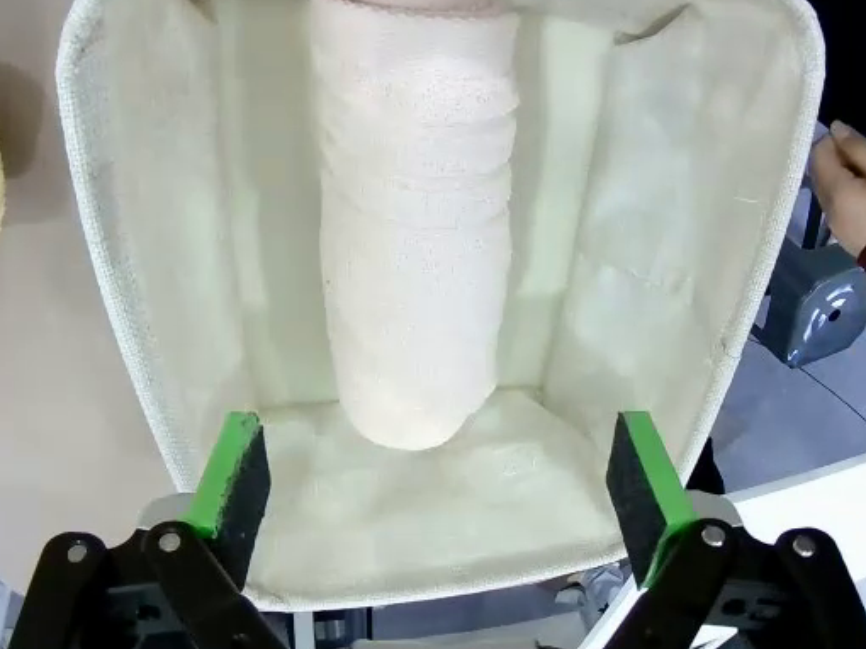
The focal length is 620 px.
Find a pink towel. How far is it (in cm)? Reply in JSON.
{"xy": [411, 41], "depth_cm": 17.2}
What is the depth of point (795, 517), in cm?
64.0
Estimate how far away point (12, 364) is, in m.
0.304
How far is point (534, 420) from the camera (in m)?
0.357
